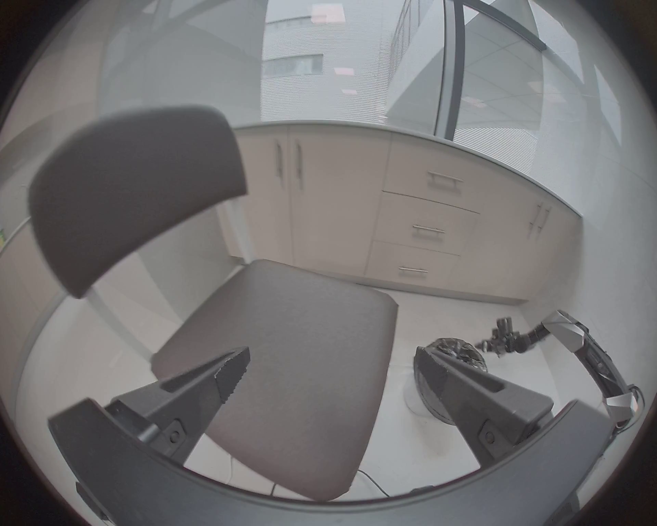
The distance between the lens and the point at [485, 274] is 77 centimetres.
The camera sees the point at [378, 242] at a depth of 78 centimetres.
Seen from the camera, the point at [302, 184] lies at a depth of 67 centimetres.
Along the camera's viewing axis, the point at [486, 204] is 57 centimetres out.
